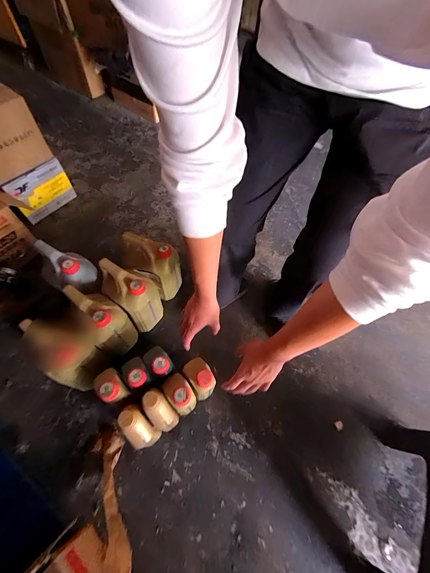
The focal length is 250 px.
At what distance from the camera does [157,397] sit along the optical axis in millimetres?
624

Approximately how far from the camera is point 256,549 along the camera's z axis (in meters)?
0.669

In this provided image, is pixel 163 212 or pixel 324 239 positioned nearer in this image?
pixel 324 239

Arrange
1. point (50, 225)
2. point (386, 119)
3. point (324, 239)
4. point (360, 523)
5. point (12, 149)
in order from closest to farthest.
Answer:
point (386, 119), point (324, 239), point (360, 523), point (12, 149), point (50, 225)

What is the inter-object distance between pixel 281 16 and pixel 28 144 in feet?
3.381

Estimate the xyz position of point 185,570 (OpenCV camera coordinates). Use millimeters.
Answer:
(-75, 731, 637)

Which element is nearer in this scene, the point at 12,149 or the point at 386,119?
the point at 386,119

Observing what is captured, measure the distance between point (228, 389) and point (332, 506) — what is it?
54.8 cm

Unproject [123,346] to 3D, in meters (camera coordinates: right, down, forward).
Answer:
(-0.322, 0.211, 0.873)

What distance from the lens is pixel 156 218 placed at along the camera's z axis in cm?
122.3

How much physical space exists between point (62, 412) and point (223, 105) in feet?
3.081

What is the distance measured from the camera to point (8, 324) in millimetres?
873

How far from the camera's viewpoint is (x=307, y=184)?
55.22 inches

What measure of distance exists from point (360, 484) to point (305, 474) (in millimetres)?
167

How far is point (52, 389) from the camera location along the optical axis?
83.4cm

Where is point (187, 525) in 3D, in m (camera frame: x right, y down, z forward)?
(-0.076, 0.655, 0.679)

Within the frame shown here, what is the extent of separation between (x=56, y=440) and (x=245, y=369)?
2.148ft

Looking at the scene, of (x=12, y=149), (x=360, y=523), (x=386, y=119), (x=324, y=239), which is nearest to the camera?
(x=386, y=119)

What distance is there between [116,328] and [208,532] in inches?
24.20

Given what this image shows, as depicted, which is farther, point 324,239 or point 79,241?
point 79,241

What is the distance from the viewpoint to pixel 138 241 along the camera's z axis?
0.789 metres

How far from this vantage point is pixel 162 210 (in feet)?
4.010

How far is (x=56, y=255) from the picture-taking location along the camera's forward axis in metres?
0.755
